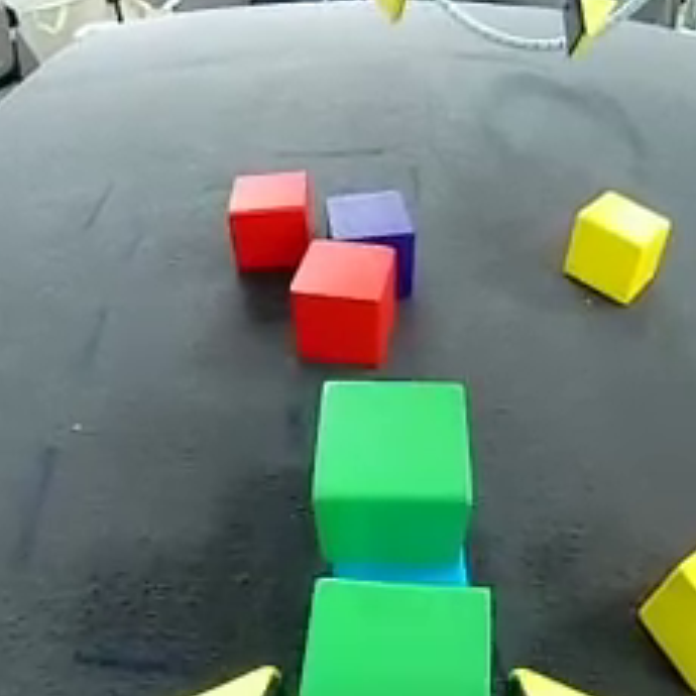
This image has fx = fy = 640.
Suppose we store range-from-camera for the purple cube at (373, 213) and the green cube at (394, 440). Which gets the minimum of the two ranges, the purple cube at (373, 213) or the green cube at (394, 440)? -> the green cube
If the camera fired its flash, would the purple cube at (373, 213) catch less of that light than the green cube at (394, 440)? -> yes
